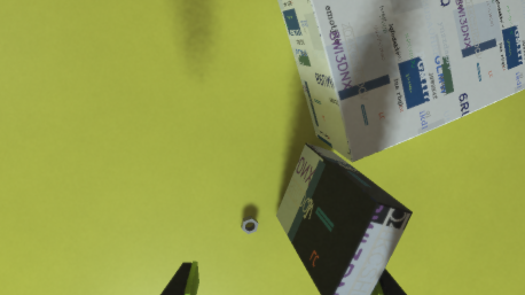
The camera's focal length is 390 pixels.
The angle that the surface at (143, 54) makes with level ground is 0 deg.
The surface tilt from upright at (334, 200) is 0 deg.
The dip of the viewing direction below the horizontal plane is 70 deg.
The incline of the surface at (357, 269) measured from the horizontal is 0 deg.
